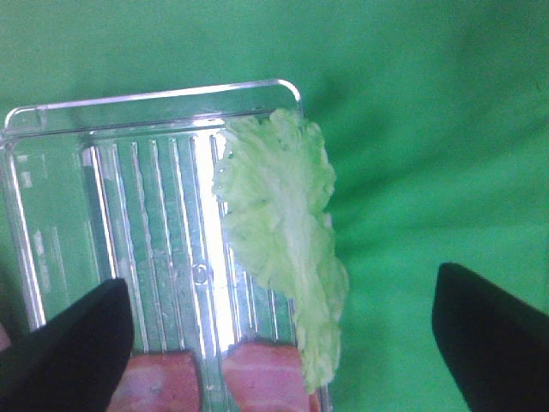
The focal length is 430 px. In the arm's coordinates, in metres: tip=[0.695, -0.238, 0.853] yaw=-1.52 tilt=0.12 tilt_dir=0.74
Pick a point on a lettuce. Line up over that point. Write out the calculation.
Lettuce: pixel (273, 176)
Where the gripper would land: (283, 220)
Error right in the picture ≈ -0.005 m
Error up in the picture ≈ 0.020 m
Picture right, in the arm's axes = (cos(yaw), sin(yaw)) = (cos(-1.52), sin(-1.52)) = (0.051, -0.999)
Picture up, in the arm's axes = (-sin(yaw), cos(yaw)) = (0.999, 0.051)
Move = error right × picture right + error up × picture up = -0.005 × (0.051, -0.999) + 0.020 × (0.999, 0.051) = (0.020, 0.006) m
Goal = tip + move = (0.695, -0.238) + (0.020, 0.006) = (0.715, -0.232) m
Distance to move = √(0.020² + 0.006²) = 0.021 m
Lined up already (within 0.02 m)? 0.021 ≥ 0.02, so no
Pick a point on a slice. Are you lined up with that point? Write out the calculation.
Slice: pixel (262, 372)
Where the gripper would land: (283, 220)
Error right in the picture ≈ -0.011 m
Error up in the picture ≈ -0.097 m
Picture right, in the arm's axes = (cos(yaw), sin(yaw)) = (cos(-1.52), sin(-1.52)) = (0.051, -0.999)
Picture up, in the arm's axes = (-sin(yaw), cos(yaw)) = (0.999, 0.051)
Move = error right × picture right + error up × picture up = -0.011 × (0.051, -0.999) + (-0.097) × (0.999, 0.051) = (-0.097, 0.006) m
Goal = tip + move = (0.695, -0.238) + (-0.097, 0.006) = (0.598, -0.232) m
Distance to move = √((-0.097)² + 0.006²) = 0.097 m
Lined up (within 0.02 m)? 0.097 ≥ 0.02, so no
